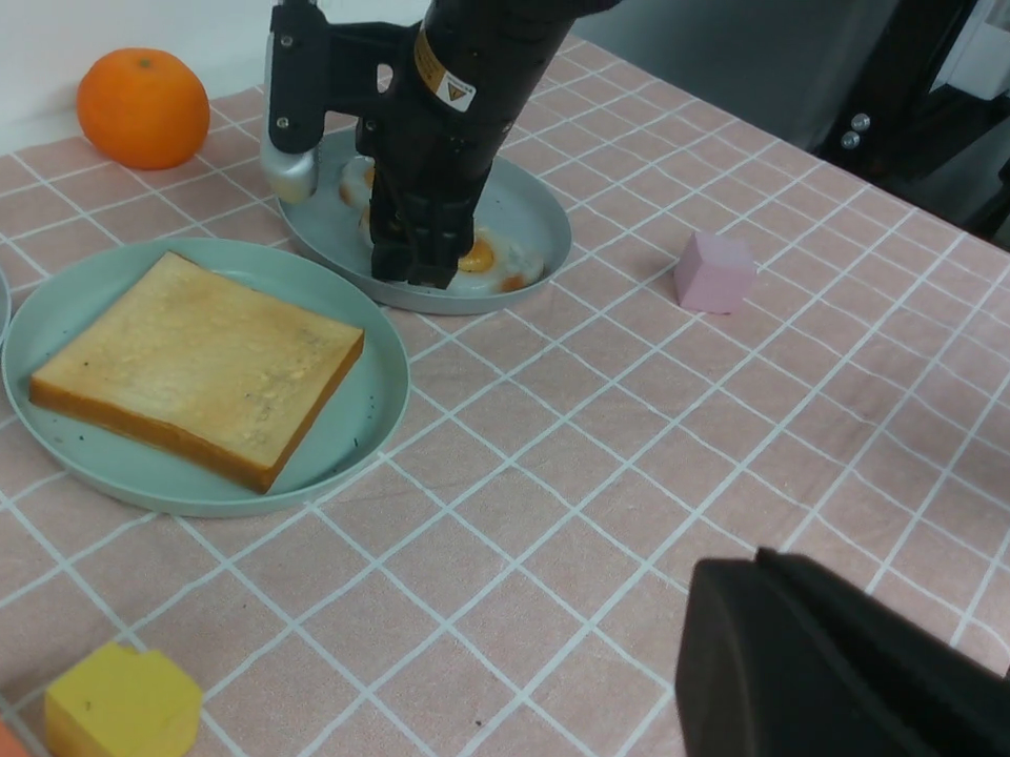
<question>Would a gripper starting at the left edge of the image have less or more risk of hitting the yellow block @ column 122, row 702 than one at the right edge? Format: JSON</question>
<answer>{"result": "more"}</answer>
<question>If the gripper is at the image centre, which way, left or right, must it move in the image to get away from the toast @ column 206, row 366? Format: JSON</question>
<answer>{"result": "right"}</answer>
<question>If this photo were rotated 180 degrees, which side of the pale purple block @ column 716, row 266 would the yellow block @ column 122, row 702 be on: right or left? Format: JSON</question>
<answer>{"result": "right"}</answer>
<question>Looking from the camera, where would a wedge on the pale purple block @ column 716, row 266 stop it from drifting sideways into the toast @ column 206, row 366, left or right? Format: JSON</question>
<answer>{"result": "left"}</answer>
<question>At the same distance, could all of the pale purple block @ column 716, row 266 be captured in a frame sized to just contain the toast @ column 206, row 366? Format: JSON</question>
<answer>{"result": "yes"}</answer>
